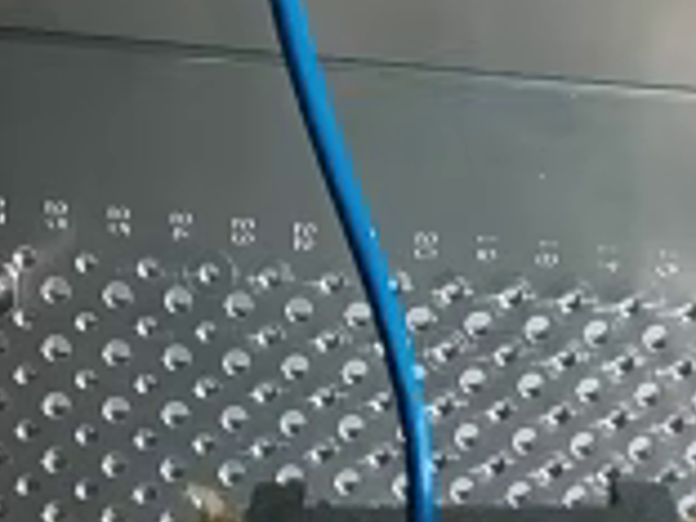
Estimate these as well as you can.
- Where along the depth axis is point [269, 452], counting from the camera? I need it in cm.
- 46.1 cm
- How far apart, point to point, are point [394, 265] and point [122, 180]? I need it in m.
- 0.091 m
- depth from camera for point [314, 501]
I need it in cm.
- 46.3 cm
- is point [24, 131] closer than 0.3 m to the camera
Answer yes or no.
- no
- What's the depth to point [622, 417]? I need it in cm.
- 45.2 cm
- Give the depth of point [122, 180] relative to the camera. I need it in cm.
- 44.2 cm
